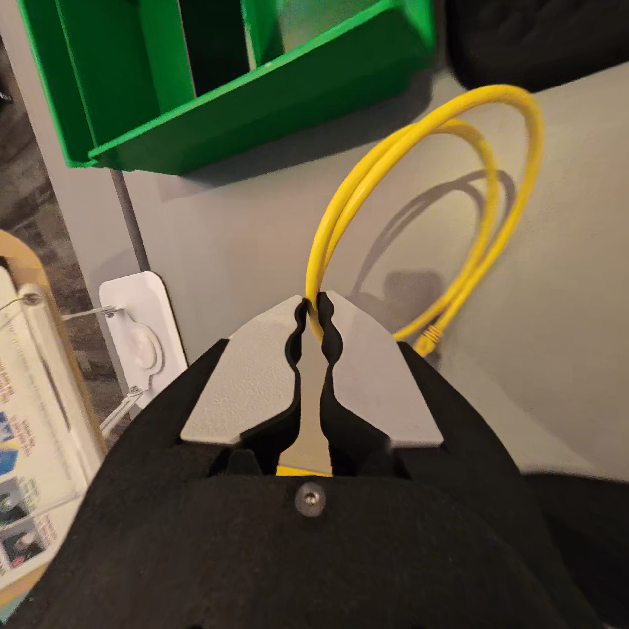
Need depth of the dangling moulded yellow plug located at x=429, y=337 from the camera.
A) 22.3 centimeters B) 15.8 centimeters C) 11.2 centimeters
A
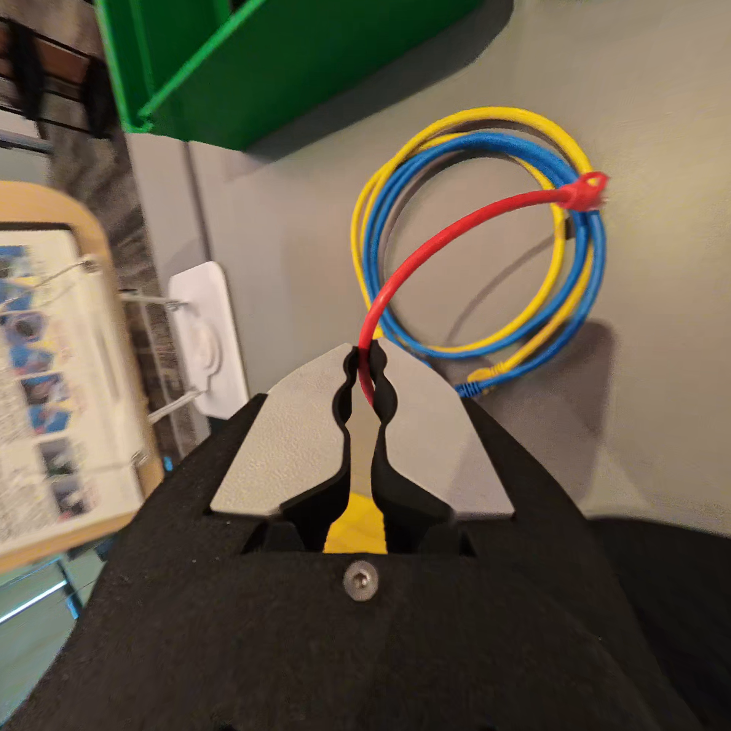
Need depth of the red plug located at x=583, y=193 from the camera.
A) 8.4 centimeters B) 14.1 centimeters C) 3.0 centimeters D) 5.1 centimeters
B
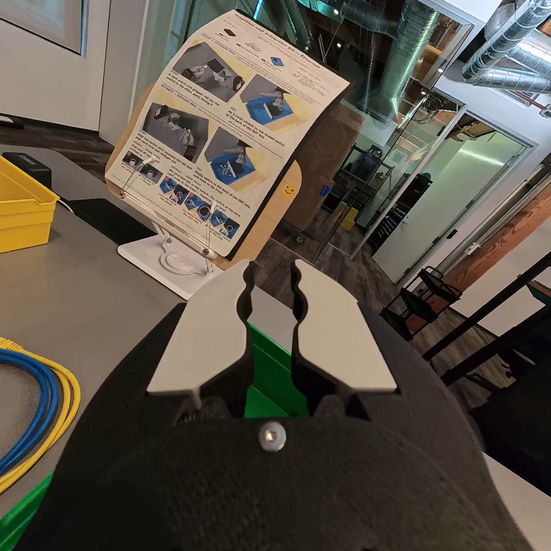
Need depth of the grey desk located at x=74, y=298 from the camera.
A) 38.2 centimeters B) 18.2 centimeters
A
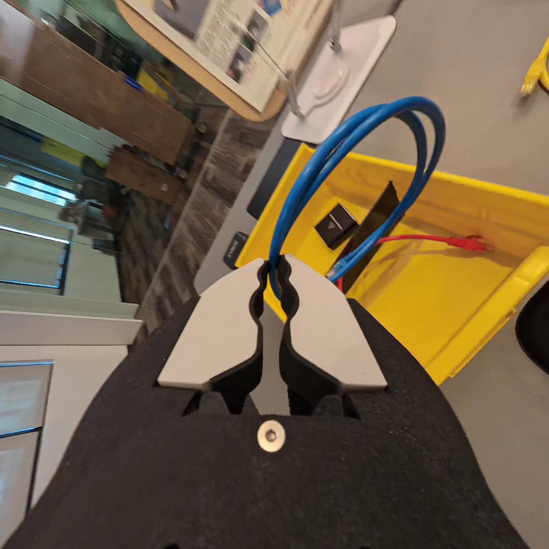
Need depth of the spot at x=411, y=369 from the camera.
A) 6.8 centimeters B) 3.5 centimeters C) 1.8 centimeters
A
